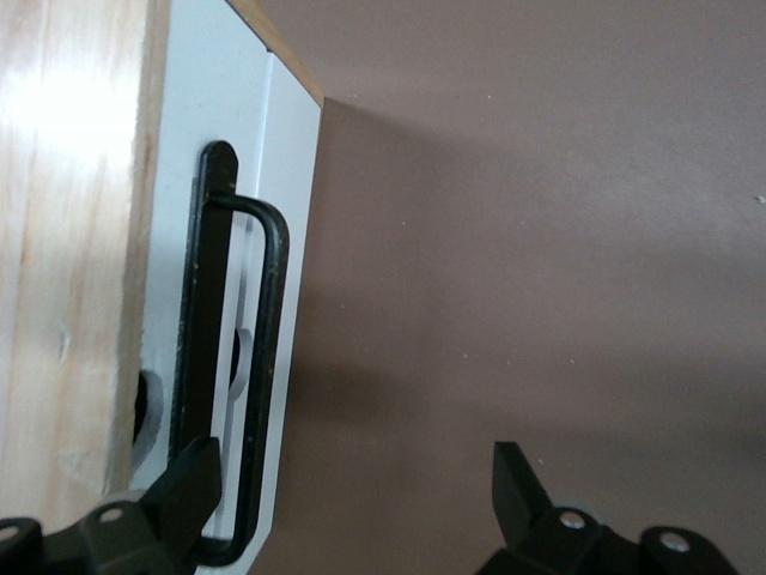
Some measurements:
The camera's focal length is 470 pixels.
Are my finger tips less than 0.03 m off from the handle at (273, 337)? no
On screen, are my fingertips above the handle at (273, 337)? no
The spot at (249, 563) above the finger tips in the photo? no
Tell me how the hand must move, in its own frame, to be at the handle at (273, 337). 0.039 m left / 0.039 m up / 0.042 m forward
